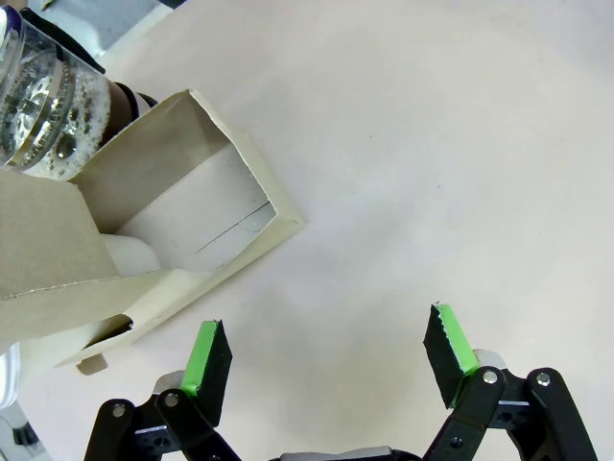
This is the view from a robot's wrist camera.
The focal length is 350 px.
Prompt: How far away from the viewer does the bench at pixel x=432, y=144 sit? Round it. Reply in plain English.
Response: Depth: 23cm.

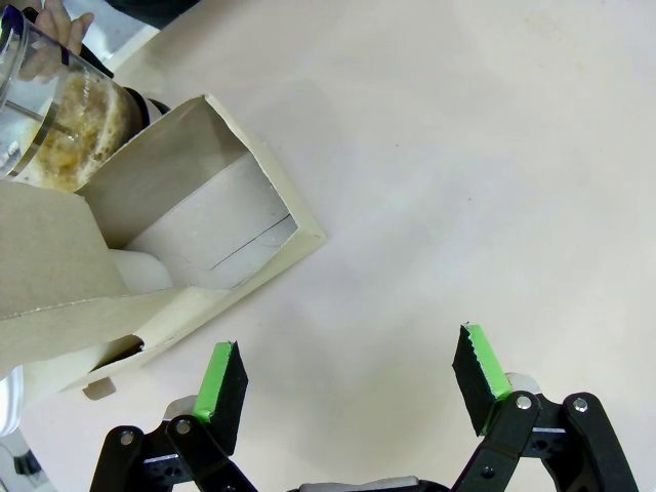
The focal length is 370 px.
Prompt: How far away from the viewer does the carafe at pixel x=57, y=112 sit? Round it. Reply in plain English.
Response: Depth: 15cm.

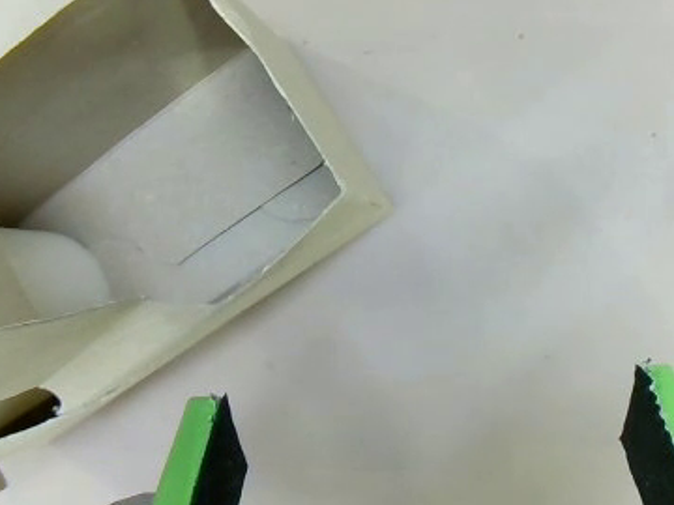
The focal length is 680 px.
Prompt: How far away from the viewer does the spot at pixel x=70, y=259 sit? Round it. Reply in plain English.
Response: Depth: 26cm.

